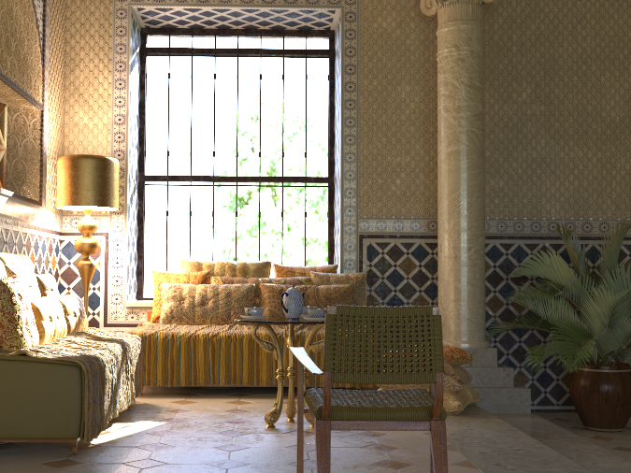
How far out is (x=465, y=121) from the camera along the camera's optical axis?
33.4 feet

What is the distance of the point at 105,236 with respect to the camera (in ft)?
35.3

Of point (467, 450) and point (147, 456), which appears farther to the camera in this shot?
point (467, 450)

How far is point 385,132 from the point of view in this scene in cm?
1106

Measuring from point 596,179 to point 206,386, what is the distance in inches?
230

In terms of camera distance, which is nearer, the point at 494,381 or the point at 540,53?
the point at 494,381

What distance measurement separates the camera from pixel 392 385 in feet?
28.3

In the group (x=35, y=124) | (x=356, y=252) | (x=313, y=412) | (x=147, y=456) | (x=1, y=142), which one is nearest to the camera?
(x=313, y=412)

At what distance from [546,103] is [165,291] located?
5.61 meters

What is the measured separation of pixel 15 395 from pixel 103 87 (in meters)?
5.75

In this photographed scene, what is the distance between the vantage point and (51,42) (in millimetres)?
10139

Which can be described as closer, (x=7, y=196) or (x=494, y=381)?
(x=7, y=196)

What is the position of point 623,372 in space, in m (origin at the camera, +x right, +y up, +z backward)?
(3.48, -1.54, -9.54)

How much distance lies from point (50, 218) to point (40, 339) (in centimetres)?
354

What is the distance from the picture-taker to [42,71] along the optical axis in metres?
9.66

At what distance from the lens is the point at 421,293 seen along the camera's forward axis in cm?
1098

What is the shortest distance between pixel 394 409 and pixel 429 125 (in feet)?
23.0

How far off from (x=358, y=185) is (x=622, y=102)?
372 cm

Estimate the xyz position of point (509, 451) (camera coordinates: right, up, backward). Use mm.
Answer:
(1531, -1701, -6607)

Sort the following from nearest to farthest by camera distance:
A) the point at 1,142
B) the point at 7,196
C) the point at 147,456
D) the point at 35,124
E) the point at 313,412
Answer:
the point at 313,412 → the point at 147,456 → the point at 7,196 → the point at 1,142 → the point at 35,124

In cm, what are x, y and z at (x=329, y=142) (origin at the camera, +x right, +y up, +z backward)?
(20, 135, -1197)

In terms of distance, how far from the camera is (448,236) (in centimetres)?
1019

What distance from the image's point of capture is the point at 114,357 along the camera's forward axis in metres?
7.22
